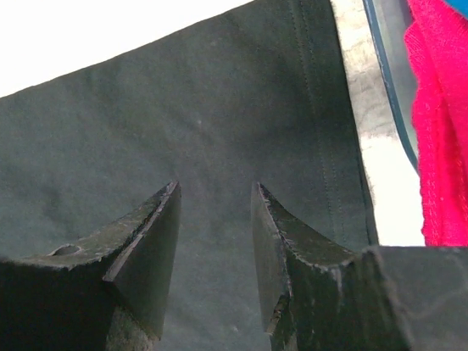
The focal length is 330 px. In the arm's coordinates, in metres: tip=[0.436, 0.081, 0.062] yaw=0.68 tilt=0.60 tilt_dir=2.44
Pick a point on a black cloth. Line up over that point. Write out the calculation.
Black cloth: at (235, 100)
Going straight down, the gripper lands at: (229, 156)
Gap right in the picture: about 0.004 m
Gap up in the picture: about 0.034 m
Picture right, in the arm's axes = (cos(yaw), sin(yaw)) = (cos(0.68), sin(0.68)) = (0.778, 0.629)
Picture up, in the arm's axes = (-sin(yaw), cos(yaw)) = (-0.629, 0.778)
Move = gap right * picture right + gap up * picture up = 0.004 * (0.778, 0.629) + 0.034 * (-0.629, 0.778) = (-0.018, 0.029) m
Target = tip + move = (0.436, 0.081) + (-0.018, 0.029) = (0.418, 0.110) m
Length of the move = sqrt((-0.018)^2 + 0.029^2) = 0.034 m
Lined up before the move (within 0.02 m)? 0.034 >= 0.02, so no
